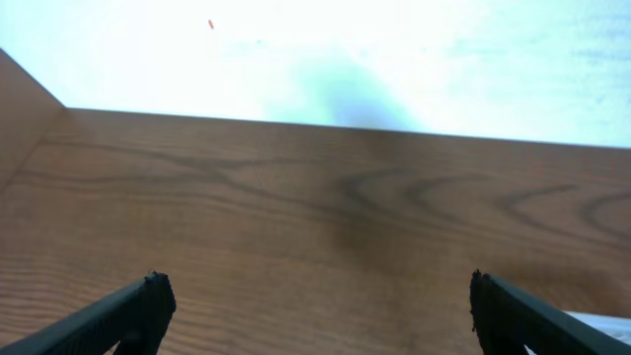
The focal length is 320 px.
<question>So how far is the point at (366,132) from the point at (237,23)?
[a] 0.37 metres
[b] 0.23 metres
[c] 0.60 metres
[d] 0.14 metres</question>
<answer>b</answer>
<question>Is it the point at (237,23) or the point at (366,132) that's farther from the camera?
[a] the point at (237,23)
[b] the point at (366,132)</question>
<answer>b</answer>
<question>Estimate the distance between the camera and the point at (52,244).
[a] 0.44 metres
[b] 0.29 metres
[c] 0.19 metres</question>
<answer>a</answer>
